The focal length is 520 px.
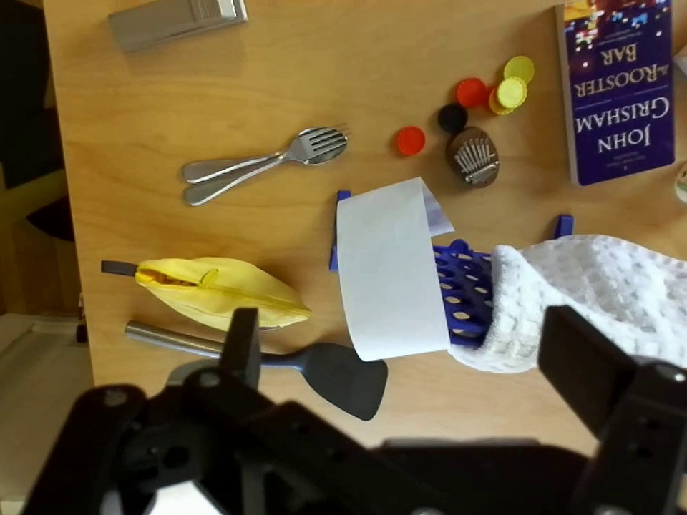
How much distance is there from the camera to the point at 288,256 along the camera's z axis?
2.108ft

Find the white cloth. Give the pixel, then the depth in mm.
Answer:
(645, 287), 455 mm

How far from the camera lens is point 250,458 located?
9.2 centimetres

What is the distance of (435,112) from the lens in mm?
591

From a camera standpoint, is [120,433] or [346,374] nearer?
[120,433]

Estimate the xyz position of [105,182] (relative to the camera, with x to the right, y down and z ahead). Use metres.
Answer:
(-0.281, -0.088, 0.601)

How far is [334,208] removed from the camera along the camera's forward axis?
62.5 centimetres

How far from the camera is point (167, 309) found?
66.3 centimetres

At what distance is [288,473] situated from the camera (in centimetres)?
8.4

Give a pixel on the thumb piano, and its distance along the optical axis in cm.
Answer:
[472,155], 58.6 cm

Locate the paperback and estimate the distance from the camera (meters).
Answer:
[620,94], 0.561 meters

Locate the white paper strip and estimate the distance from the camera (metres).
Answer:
(391,278), 0.402 metres

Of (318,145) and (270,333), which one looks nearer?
(318,145)

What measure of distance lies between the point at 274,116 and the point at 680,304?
16.59 inches

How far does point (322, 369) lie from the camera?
0.68 m

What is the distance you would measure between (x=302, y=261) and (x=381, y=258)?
0.821 ft

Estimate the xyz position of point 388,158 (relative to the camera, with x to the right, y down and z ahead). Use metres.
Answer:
(0.050, -0.113, 0.606)

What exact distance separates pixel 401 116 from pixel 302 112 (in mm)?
110

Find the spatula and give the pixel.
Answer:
(344, 376)

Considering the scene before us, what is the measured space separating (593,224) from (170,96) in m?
0.51

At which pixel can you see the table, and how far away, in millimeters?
(129, 142), 586 millimeters

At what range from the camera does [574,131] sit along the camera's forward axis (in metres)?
0.58
